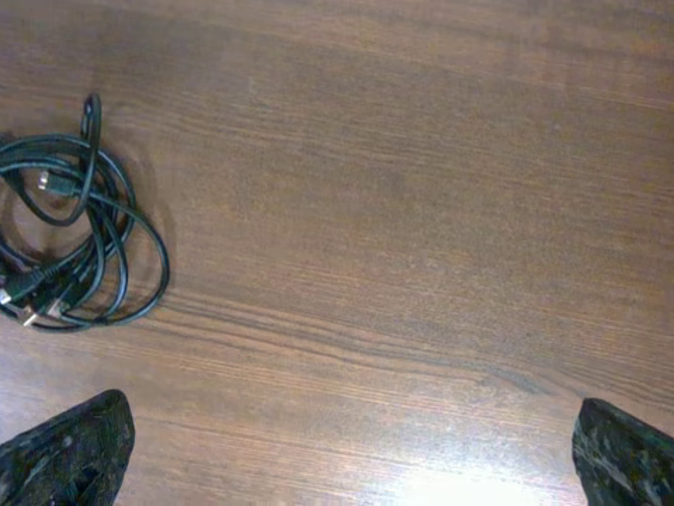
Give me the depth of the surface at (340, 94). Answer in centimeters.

40.9cm.

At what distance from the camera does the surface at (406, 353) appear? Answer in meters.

0.379m.

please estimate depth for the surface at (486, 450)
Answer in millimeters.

370mm.

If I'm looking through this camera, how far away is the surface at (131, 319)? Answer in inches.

14.7in.

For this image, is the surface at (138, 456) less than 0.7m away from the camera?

Yes.

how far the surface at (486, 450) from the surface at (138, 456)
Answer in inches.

11.0in.

